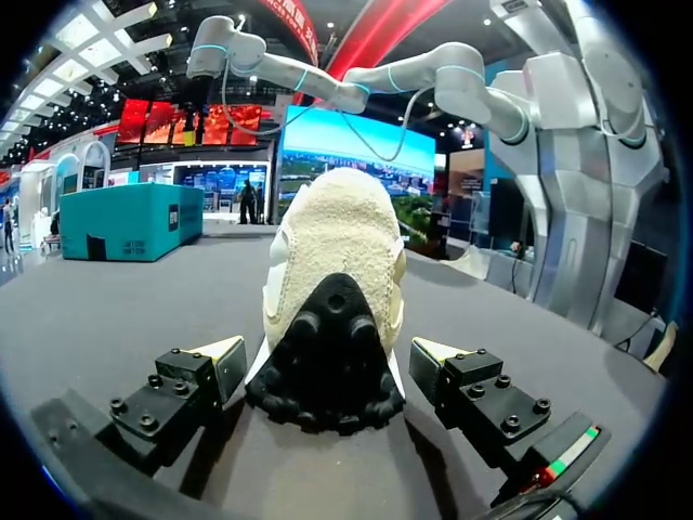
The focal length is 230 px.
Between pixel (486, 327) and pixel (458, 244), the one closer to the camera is pixel (486, 327).
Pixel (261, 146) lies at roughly 5.18 m from the camera.
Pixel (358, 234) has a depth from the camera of 0.09 m.
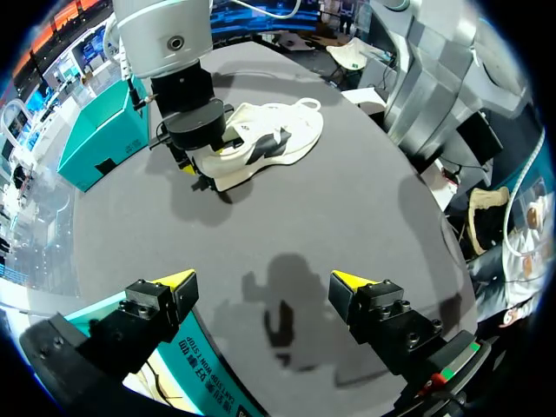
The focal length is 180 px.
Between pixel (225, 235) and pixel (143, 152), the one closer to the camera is pixel (225, 235).
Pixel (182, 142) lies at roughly 0.17 m from the camera.
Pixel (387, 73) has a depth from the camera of 0.76 m.
